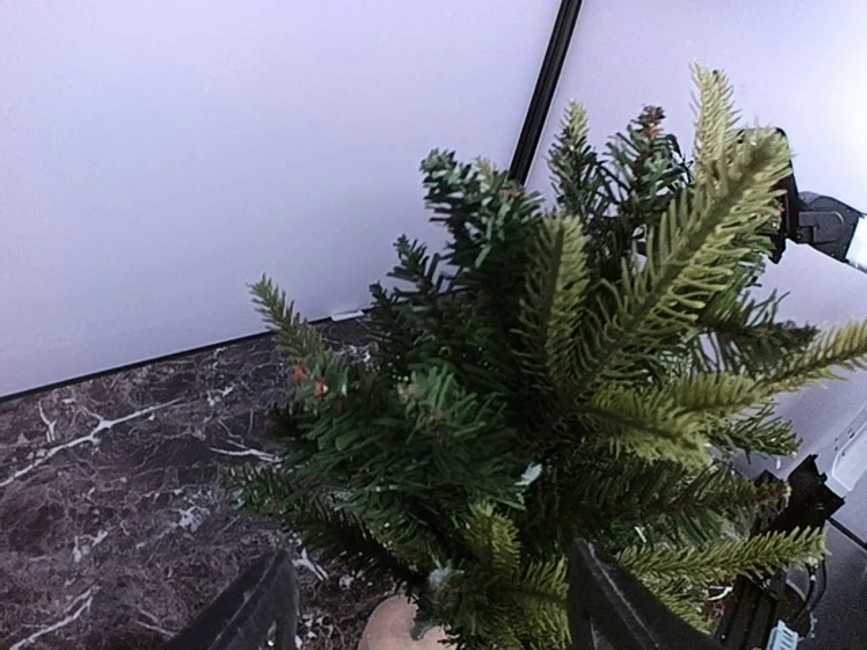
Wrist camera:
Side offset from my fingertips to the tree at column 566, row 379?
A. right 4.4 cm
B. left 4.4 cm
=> A
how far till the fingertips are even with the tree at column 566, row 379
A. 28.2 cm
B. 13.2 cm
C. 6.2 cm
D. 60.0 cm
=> C
